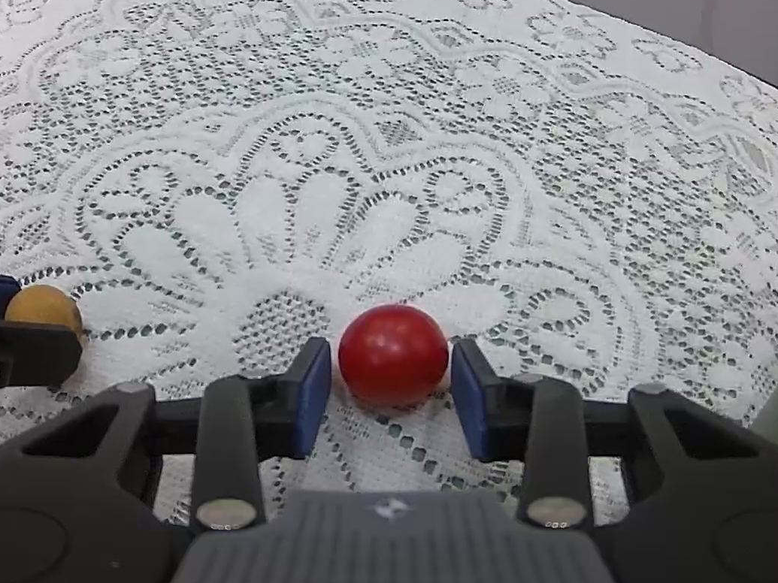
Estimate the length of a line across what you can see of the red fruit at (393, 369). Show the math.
Real size ≈ 2.9 cm
Edge pixels: (393, 304), (393, 408)
Size in pixels = 408 - 304 = 104 px
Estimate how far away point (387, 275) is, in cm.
19.8
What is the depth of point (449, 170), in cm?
23.8
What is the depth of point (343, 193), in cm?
22.0
